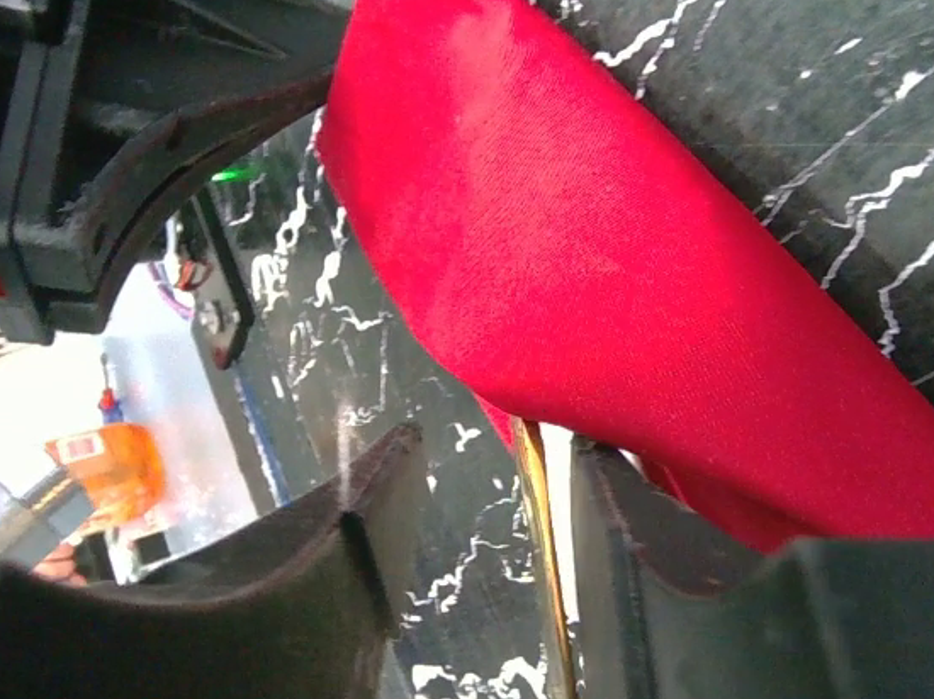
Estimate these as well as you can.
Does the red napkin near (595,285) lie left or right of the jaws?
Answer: right
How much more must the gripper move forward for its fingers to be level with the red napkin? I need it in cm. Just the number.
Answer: 1.6
